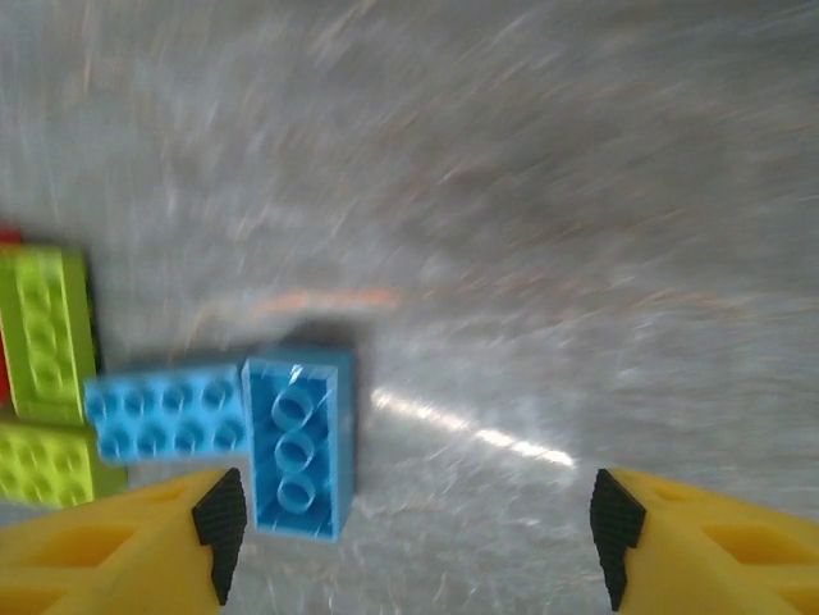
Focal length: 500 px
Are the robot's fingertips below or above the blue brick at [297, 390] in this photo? In the photo, the robot's fingertips are below the blue brick at [297, 390].
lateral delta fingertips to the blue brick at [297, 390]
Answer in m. 0.039 meters left, approximately.
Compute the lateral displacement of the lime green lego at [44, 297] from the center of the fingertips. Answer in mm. My estimate is 141 millimeters left.
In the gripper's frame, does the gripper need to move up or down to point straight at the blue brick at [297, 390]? Go down.
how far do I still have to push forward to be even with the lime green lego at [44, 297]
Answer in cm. Approximately 10.2 centimeters.
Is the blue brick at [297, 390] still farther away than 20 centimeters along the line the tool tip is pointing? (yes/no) No.
